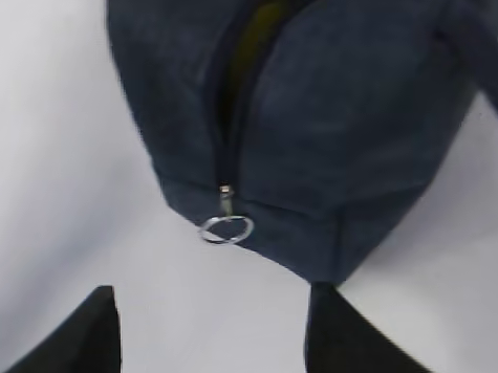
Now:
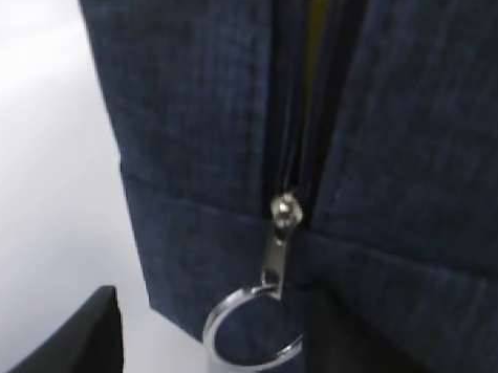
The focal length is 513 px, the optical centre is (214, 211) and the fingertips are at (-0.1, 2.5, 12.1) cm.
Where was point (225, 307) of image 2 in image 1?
[210, 220]
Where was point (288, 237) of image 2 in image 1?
[229, 199]
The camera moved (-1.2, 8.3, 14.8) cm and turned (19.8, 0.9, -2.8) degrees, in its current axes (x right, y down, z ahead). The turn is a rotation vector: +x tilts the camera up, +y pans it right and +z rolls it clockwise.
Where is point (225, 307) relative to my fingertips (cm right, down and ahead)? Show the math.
In image 1: (210, 220)
Lens distortion: small
With the camera's turn undone = (210, 220) rotated by (-19.8, -0.9, 2.8) degrees = (196, 405)
Parallax in y = 405 - 307 = 98 px
Pixels from centre = 405 - 211 = 194 px
Depth = (focal length · move down - pixels from centre · move ahead) / parallax = (513 · 8.3 - 194 · 14.8) / 98 = (4257.9 - 2871.2) / 98 = 1386.7 / 98 = 14.2 cm
Right of the camera = (x - centre x) · depth / focal length = (225 - 214) · 14.2 / 513 = 0.3 cm
Down from the camera = (y - centre y) · depth / focal length = (307 - 211) · 14.2 / 513 = 2.7 cm
From the fingertips = (right, down, depth) - fingertips = (0.3, 2.7, 14.2) - (-0.1, 2.5, 12.1) = (0.4, 0.2, 2.1) cm
Between the fingers? no
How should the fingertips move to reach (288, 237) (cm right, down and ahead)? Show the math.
In image 1: (229, 199)
Lens distortion: small
With the camera's turn undone = (229, 199) rotated by (-19.8, -0.9, 2.8) degrees = (218, 383)
Parallax in y = 383 - 237 = 146 px
Pixels from centre = 383 - 211 = 172 px
Depth = (focal length · move down - pixels from centre · move ahead) / parallax = (513 · 8.3 - 172 · 14.8) / 146 = (4257.9 - 2545.6) / 146 = 1712.3 / 146 = 11.7 cm
Right of the camera = (x - centre x) · depth / focal length = (288 - 214) · 11.7 / 513 = 1.7 cm
Down from the camera = (y - centre y) · depth / focal length = (237 - 211) · 11.7 / 513 = 0.6 cm
From the fingertips = (right, down, depth) - fingertips = (1.7, 0.6, 11.7) - (-0.1, 2.5, 12.1) = (1.8, -1.9, -0.4) cm
Between the fingers? no
